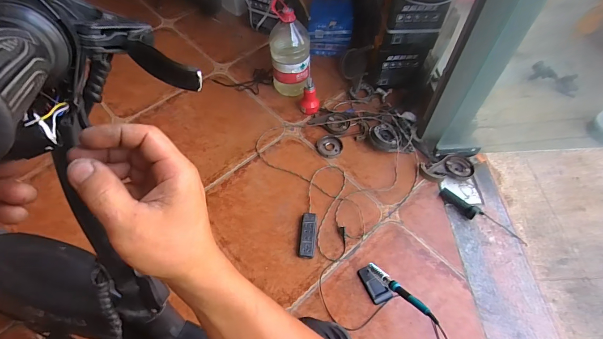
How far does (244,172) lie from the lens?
1.143 meters

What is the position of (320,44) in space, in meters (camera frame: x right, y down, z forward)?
(0.082, -0.539, 1.388)

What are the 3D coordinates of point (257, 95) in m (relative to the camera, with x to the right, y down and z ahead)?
(-0.181, -0.306, 1.329)

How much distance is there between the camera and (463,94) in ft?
3.018

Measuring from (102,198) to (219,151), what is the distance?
3.174 feet

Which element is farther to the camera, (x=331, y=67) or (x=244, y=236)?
(x=331, y=67)

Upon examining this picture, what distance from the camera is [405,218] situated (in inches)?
40.17

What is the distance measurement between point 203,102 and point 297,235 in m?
0.644

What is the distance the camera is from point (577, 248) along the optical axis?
1.012 metres

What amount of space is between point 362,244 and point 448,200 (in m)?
0.315

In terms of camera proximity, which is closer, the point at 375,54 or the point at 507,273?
the point at 507,273

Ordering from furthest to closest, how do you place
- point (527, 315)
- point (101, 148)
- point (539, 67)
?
point (539, 67), point (527, 315), point (101, 148)

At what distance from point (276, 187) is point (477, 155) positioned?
702mm

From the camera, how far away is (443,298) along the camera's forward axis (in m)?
0.892

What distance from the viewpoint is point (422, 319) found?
0.859 m

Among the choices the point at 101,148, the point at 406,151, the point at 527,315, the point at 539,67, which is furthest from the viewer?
the point at 539,67

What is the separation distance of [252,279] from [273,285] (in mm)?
65

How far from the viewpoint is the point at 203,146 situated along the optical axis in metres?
1.145

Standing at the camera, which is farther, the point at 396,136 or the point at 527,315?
the point at 396,136

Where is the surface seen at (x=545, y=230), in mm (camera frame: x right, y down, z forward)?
(793, 200, 1052)

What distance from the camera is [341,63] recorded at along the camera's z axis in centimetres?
141.2

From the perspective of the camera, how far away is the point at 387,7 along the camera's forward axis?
107.6 cm

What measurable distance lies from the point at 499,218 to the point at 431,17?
692 mm
